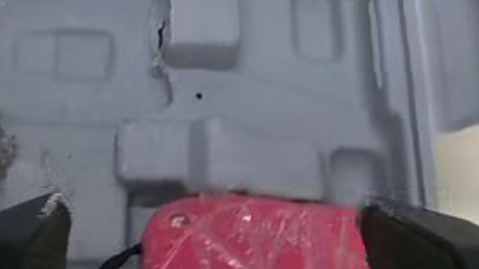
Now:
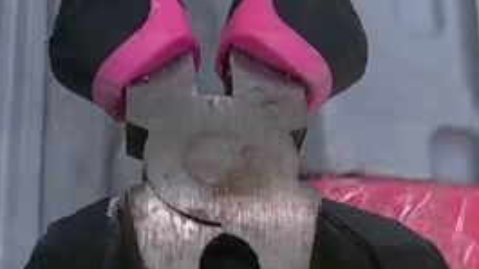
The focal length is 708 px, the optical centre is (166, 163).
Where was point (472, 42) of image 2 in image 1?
[367, 65]
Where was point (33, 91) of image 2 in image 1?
out of view
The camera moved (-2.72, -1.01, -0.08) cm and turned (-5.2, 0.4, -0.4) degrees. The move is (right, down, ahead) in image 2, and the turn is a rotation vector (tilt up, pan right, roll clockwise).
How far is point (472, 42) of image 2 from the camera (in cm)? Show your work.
In image 1: (367, 65)
Lens distortion: small
Without the rotation = (367, 65) rotated by (5.2, -0.4, 0.4) degrees = (366, 0)
Parallax in x = 366 − 472 = -106 px
Pixels from centre = 366 − 166 = 200 px
Depth = (focal length × move right − pixels from centre × move ahead) ÷ parallax = (708 × (-2.72) − 200 × (-0.08)) ÷ (-106) = (-1925.76 − (-16)) ÷ (-106) = -1909.76 ÷ (-106) = 18.0 cm
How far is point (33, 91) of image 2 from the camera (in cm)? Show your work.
In image 1: out of view, so can't triangulate
Depth by eye ≈ 15.7 cm
